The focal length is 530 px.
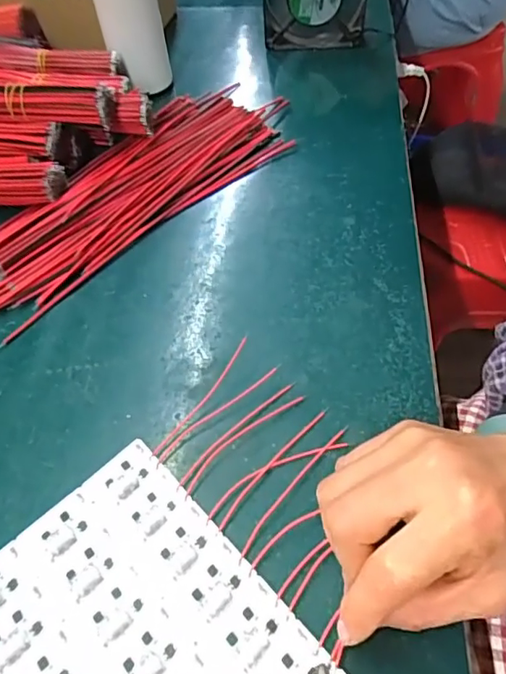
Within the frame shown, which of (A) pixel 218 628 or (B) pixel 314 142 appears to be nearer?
(A) pixel 218 628

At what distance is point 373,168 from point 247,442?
11.65 inches

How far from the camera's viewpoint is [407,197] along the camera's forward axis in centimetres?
43.7

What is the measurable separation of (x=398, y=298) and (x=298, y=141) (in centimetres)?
21.5

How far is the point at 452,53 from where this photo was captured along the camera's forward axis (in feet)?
3.941

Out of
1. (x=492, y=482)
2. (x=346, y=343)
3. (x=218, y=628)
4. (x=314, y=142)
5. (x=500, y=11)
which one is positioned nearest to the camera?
(x=492, y=482)

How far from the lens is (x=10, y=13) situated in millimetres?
607

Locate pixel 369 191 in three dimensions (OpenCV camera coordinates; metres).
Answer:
(0.102, -0.127, 0.449)

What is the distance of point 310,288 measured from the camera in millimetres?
386

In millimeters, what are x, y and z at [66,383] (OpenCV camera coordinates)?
(-123, 30, 352)

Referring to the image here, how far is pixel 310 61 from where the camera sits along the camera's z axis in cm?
63.2

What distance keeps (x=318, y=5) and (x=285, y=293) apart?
423 millimetres

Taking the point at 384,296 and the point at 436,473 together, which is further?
the point at 384,296

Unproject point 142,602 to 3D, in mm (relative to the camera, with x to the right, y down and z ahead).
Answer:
(-53, 127, 269)

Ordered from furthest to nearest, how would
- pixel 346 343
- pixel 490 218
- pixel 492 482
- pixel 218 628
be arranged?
pixel 490 218 → pixel 346 343 → pixel 218 628 → pixel 492 482

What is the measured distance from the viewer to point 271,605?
0.866 ft

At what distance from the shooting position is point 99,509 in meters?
0.296

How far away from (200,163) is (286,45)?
0.271 metres

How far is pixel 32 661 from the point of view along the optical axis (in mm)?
257

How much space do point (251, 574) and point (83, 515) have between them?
3.77 inches

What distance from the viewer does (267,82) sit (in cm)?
59.9

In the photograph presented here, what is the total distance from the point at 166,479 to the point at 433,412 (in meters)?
0.160

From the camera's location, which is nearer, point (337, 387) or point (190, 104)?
point (337, 387)
